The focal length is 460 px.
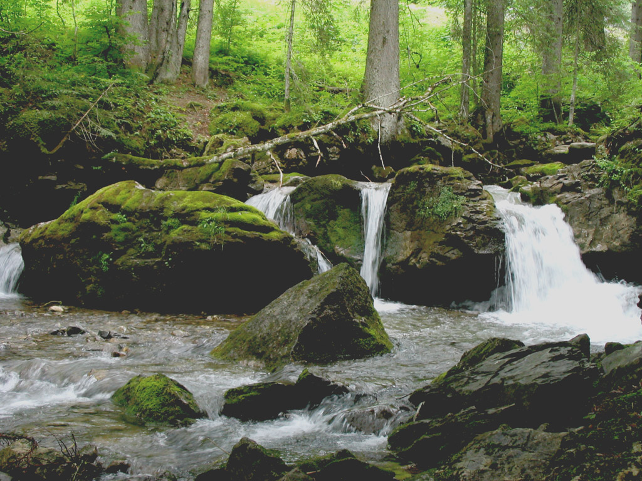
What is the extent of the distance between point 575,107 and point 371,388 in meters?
19.0

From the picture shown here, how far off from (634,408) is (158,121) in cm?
1379

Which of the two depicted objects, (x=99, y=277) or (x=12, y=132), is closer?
(x=99, y=277)

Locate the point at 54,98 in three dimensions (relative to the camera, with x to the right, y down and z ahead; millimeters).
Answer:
(-6766, -3626, 11727)

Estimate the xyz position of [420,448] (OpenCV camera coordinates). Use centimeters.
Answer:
(63, 132, 294)

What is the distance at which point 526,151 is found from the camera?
1650 cm

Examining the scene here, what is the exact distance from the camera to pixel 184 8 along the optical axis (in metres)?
19.0

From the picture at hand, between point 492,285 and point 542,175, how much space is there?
590cm

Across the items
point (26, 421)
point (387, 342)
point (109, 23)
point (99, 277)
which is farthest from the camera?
point (109, 23)

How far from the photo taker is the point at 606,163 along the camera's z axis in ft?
30.8

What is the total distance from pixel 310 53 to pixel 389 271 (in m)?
13.0

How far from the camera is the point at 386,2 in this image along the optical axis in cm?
1420

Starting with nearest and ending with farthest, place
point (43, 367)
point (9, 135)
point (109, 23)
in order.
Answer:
point (43, 367) → point (9, 135) → point (109, 23)

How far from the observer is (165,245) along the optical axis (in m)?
8.13

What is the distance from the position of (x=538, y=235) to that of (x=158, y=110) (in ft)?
36.6

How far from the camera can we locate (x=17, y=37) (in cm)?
1072

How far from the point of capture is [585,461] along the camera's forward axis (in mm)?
2078

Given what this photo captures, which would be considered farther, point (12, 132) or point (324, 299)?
point (12, 132)

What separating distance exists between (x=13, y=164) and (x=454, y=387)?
11.9m

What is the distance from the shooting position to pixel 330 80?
64.4 ft

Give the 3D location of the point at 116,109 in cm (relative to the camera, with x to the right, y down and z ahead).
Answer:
(-573, -368, 1291)

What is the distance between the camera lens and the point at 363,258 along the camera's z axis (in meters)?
10.5
